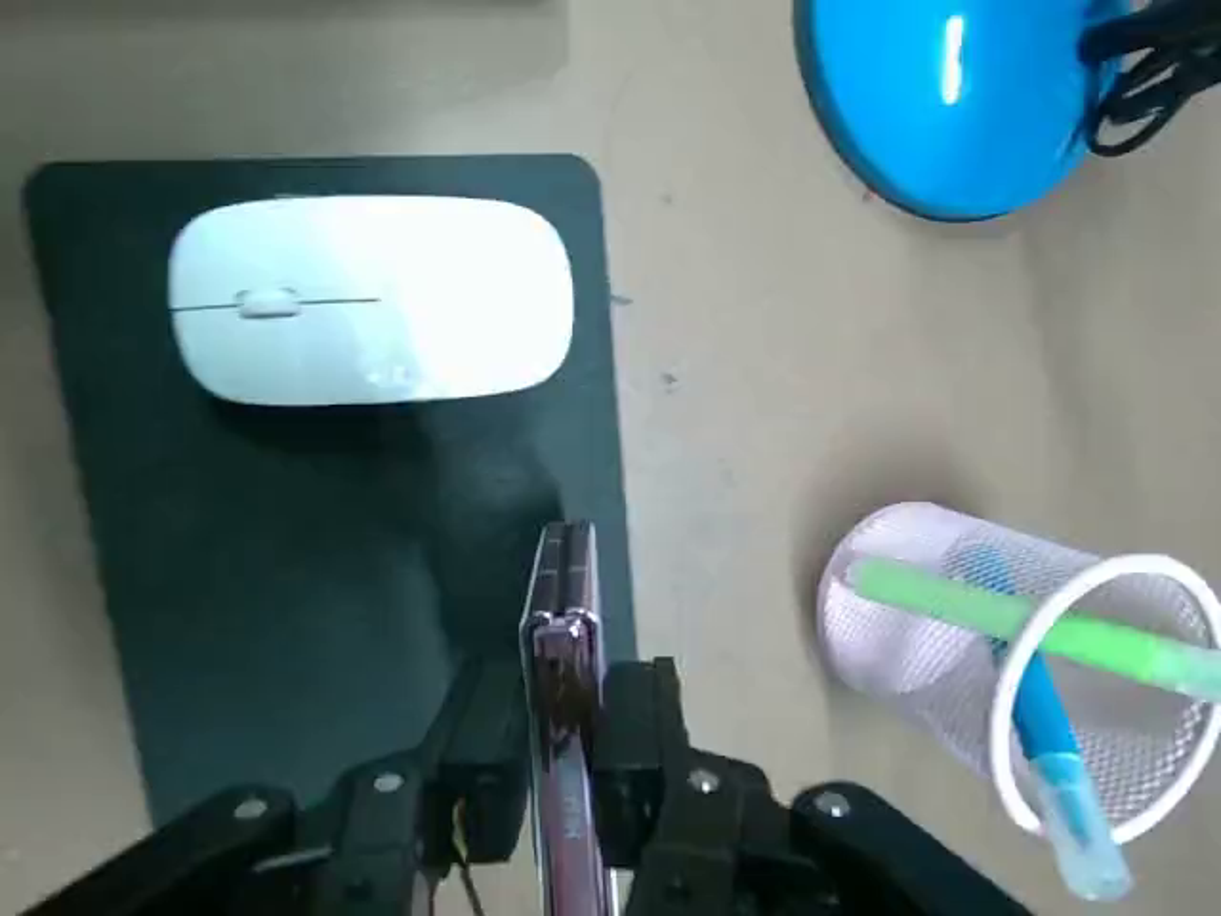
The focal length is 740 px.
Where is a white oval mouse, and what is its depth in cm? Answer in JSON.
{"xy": [308, 300], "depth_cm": 20.3}
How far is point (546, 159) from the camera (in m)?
0.237
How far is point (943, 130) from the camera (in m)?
0.266
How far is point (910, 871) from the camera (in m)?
0.084
